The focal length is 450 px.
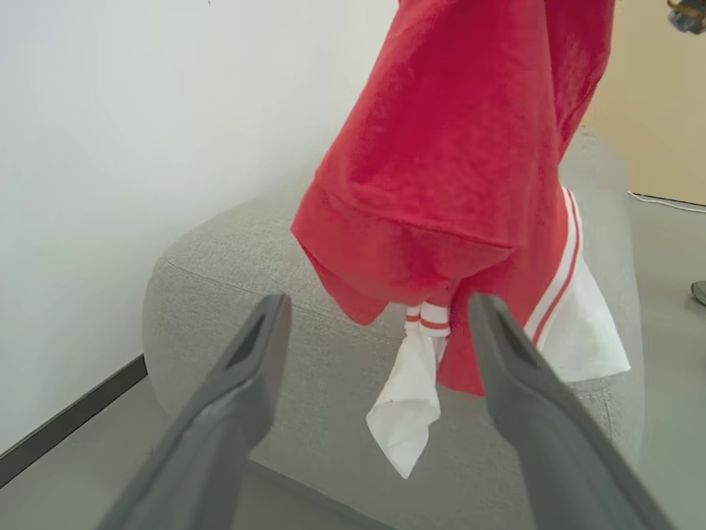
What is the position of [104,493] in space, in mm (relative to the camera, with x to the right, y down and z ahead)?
(-333, 307, 632)

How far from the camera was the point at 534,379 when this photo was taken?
0.07 metres

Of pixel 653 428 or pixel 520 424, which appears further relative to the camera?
pixel 653 428

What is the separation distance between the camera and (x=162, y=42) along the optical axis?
25.99 inches

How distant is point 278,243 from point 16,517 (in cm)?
50.3

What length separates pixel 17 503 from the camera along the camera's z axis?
616 millimetres

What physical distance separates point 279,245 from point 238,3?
1.676 ft

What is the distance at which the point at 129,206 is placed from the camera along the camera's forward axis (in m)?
0.70

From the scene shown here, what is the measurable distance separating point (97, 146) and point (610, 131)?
1658 millimetres

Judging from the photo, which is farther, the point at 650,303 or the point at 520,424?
the point at 650,303

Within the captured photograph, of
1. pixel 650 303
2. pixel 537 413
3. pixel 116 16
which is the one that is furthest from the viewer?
pixel 650 303

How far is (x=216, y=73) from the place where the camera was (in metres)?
0.77

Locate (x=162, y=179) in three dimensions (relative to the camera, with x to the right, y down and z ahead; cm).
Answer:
(-30.6, -13.8, 74.4)

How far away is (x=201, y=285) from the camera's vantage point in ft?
1.61

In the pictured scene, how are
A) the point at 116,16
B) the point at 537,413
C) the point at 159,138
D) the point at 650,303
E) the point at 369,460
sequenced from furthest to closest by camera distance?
the point at 650,303 > the point at 159,138 > the point at 116,16 > the point at 369,460 > the point at 537,413

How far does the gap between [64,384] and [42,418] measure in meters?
0.05

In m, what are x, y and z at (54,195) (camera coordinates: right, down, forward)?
(-0.384, -0.090, 0.598)

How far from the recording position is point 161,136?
71.5 centimetres

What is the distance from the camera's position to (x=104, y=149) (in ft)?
2.10

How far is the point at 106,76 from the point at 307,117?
491mm

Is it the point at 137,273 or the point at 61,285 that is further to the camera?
the point at 137,273

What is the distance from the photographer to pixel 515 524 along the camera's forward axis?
38.3 centimetres

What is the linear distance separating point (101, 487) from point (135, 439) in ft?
0.27
